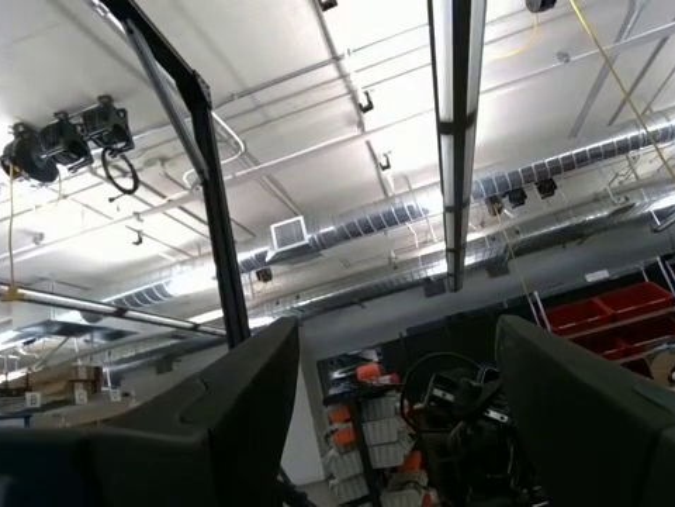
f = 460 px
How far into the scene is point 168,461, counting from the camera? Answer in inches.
1.9 inches
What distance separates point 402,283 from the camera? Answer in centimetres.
424.1 centimetres
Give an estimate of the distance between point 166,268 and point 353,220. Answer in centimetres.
163.6 centimetres
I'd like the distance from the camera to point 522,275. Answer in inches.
165.5 inches
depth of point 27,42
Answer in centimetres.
189.0 centimetres
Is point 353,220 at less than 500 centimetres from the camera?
yes
